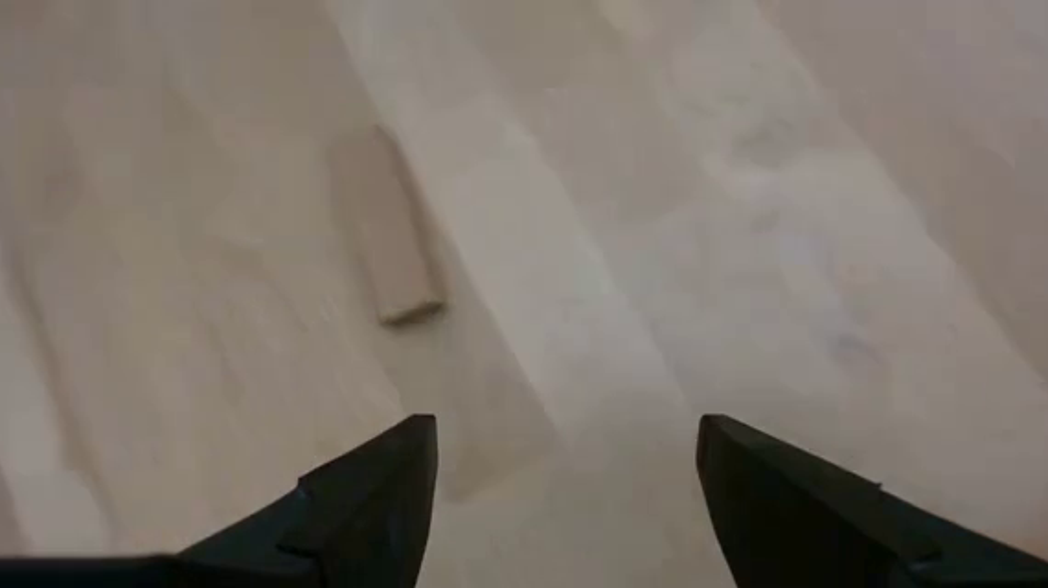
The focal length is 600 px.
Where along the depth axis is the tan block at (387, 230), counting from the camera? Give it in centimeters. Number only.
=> 23.3
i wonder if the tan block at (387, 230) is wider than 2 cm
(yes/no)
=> Yes.
